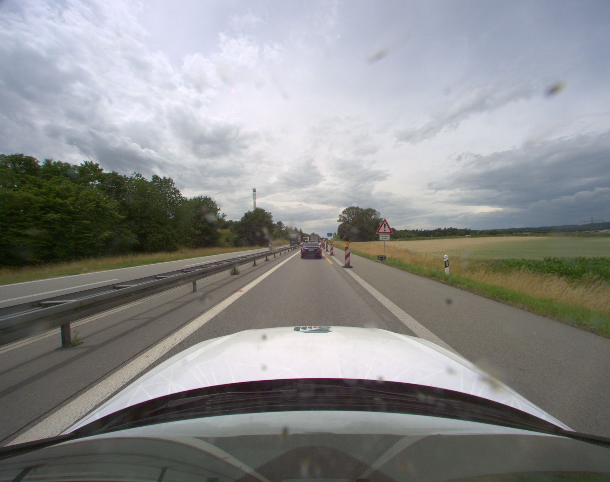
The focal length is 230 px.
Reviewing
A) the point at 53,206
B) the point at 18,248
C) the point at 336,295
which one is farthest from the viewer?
the point at 53,206

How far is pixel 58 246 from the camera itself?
2733cm

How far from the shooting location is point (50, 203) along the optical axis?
27905mm

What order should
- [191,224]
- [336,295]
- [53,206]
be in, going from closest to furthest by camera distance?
[336,295]
[53,206]
[191,224]

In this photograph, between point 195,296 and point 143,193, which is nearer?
point 195,296

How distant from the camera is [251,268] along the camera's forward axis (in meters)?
14.1

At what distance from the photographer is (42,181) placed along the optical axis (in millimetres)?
30937

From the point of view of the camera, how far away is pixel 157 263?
812 inches

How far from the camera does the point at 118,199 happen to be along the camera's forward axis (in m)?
40.4

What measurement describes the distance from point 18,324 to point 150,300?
14.6 feet

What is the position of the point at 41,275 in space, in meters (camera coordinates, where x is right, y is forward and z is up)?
(-16.11, 13.72, -2.10)

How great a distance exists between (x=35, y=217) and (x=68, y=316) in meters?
36.7

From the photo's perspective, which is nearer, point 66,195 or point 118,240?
point 66,195

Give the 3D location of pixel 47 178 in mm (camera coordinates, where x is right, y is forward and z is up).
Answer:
(-40629, 35410, 9313)

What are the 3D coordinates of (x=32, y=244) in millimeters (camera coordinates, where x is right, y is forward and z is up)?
(-29249, 24154, -515)

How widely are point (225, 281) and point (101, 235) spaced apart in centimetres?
3250

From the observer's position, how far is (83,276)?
12855 millimetres

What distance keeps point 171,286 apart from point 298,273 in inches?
222

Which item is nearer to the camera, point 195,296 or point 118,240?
point 195,296

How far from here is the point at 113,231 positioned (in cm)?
3422

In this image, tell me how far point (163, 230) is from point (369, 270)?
42.8 meters

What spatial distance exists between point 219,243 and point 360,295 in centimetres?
7286

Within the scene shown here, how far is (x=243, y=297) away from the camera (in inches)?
249
